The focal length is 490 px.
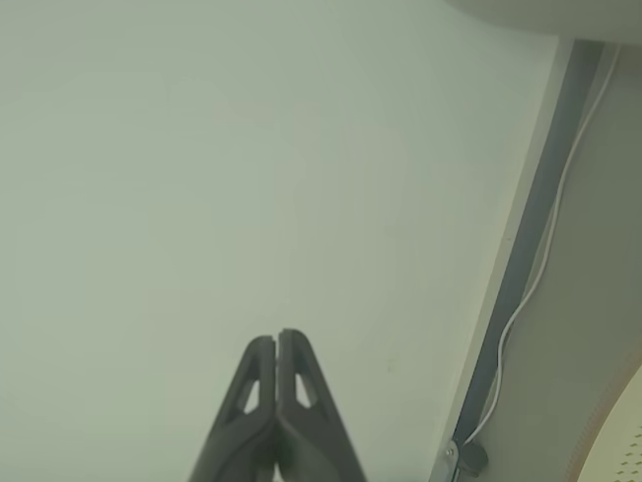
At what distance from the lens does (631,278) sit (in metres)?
0.67

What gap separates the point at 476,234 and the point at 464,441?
469 millimetres

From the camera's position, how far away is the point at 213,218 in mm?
731

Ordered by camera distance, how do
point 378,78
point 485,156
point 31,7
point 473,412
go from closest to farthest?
point 31,7 < point 378,78 < point 485,156 < point 473,412

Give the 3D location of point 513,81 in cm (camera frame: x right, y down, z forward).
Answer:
(27.0, -22.7, 75.6)

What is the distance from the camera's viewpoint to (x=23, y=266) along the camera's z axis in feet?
2.27

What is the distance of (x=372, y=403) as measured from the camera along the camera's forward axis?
0.96m

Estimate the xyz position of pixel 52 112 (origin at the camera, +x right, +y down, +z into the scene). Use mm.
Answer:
(-354, -170, 624)

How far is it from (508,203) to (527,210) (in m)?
0.03

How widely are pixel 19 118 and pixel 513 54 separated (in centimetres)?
67.7

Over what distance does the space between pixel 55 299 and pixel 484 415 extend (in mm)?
846

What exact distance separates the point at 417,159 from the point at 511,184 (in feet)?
0.56

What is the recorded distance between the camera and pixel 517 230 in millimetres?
845

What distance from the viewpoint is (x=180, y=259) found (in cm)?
74.6

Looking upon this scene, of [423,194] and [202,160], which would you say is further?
[423,194]

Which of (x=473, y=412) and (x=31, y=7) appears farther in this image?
(x=473, y=412)

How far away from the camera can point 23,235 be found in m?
0.68

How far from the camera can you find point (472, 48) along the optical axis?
72.3cm

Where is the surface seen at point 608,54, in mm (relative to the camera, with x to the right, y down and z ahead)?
(392, -254, 735)

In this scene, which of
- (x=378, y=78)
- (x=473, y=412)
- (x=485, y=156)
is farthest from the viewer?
(x=473, y=412)

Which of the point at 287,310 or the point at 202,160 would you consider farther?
the point at 287,310

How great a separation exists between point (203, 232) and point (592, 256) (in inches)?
22.56

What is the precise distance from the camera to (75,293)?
728 millimetres
